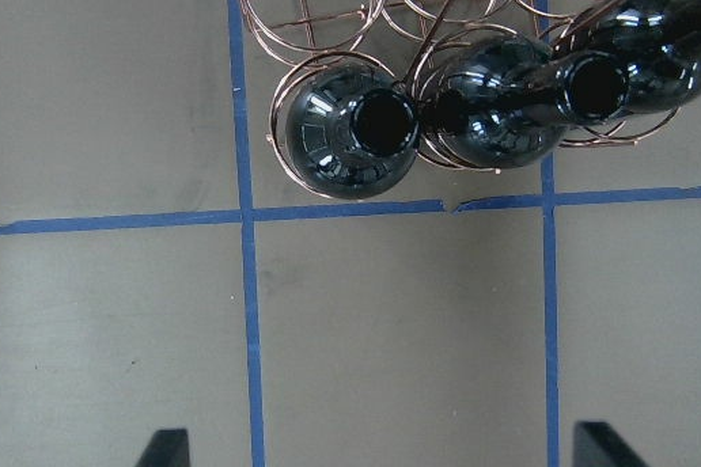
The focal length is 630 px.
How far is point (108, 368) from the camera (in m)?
0.486
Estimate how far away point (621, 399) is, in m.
0.511
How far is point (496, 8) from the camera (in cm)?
47.7
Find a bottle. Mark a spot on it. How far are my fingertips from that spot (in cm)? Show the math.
Where the fingertips would meet: pixel (378, 438), depth ≈ 16.0 cm
Bottle: pixel (352, 118), depth ≈ 23.2 cm
Ahead = object depth - fingertip depth = 23.2 - 16.0 = 7.2 cm
Right of the fingertips ≈ -0.5 cm
Down from the fingertips ≈ -9.1 cm
Total distance = sqrt(ahead^2 + right^2 + down^2) = sqrt(7.2^2 + (-0.5)^2 + (-9.1)^2) = 11.6 cm
